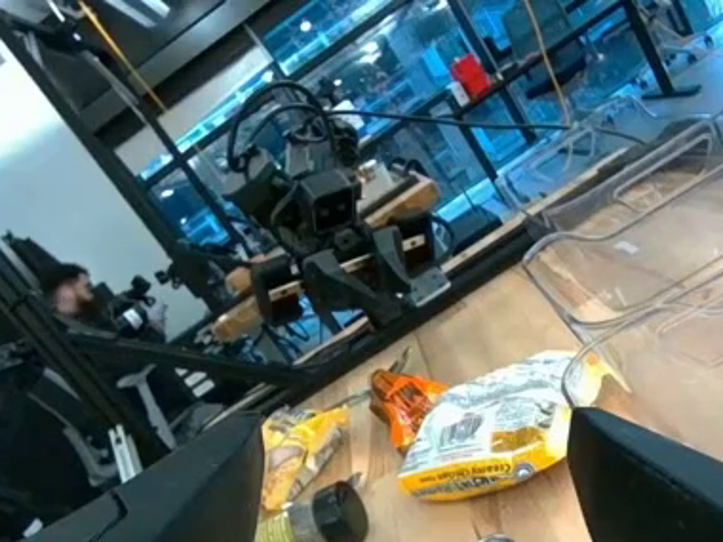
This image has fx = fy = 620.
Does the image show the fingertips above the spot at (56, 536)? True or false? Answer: True.
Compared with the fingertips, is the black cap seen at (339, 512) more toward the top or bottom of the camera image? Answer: The black cap seen at (339, 512) is nearer the bottom of the camera image than the fingertips.
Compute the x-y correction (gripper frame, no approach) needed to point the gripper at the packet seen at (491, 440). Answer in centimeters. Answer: Move the gripper 6 cm right and 14 cm down.
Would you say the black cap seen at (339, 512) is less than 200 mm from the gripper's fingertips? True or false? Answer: False
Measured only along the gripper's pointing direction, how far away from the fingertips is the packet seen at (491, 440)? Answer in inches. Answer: Something like 10 in.
